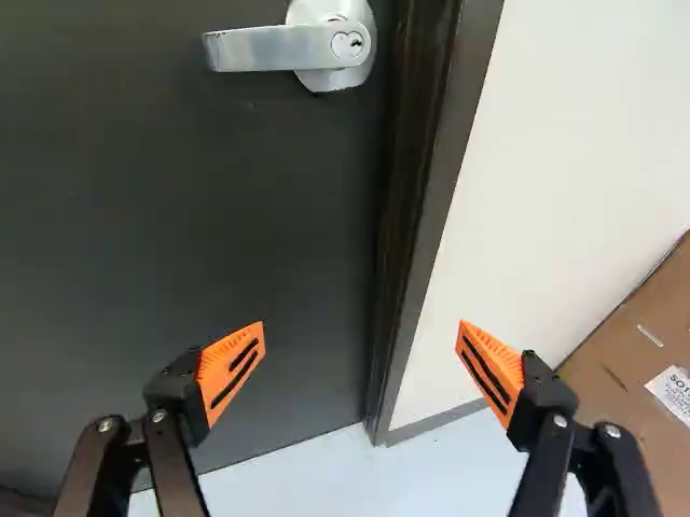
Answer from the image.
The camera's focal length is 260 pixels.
Taking depth into account, what's the distance between the spot at pixel column 211, row 135 and the spot at pixel column 107, row 400? Tell me briefly. Answer: Somewhere around 49.4 cm.
Taking depth into account, what's the distance between the spot at pixel column 320, row 402 and the spot at pixel column 370, row 381? Tell me briefly. Answer: Somewhere around 14.9 cm.
Taking depth into account, what's the distance between the spot at pixel column 389, row 289 and the spot at pixel column 217, row 313? Tell me briefly. Answer: Somewhere around 26.5 cm.
Depth reading at the spot at pixel column 423, row 451? Tell me briefly. Answer: It's roughly 83.0 cm from the lens.
